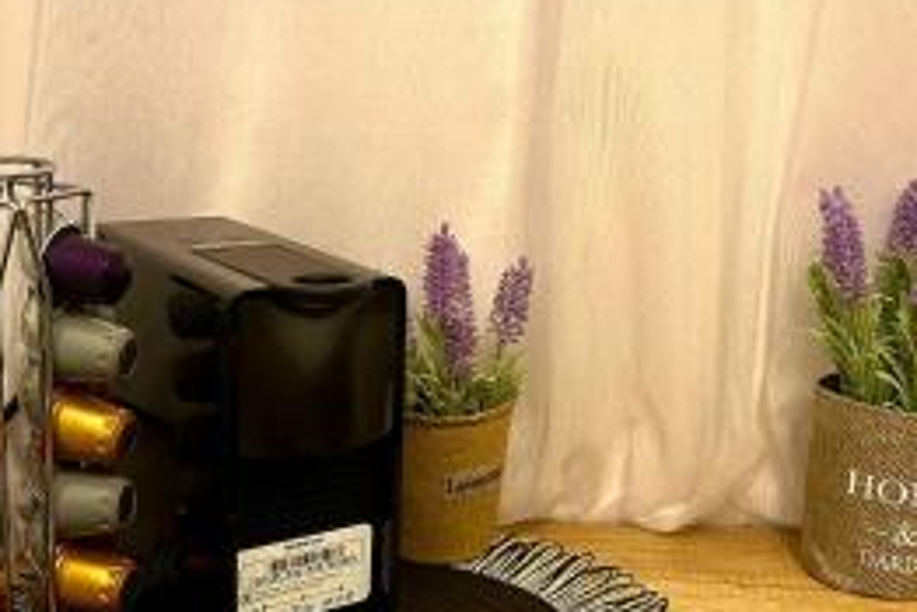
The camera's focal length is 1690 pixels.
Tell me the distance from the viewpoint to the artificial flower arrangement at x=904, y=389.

Roughly 37 inches from the viewpoint.

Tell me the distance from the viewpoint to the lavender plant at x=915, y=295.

Roughly 37 inches from the viewpoint.

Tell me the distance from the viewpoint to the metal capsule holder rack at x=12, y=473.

Roughly 30 inches from the viewpoint.

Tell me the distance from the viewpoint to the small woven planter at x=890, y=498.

Roughly 37 inches from the viewpoint.

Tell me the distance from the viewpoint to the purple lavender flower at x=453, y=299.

Roughly 36 inches from the viewpoint.

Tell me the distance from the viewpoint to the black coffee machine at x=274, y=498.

Roughly 30 inches from the viewpoint.

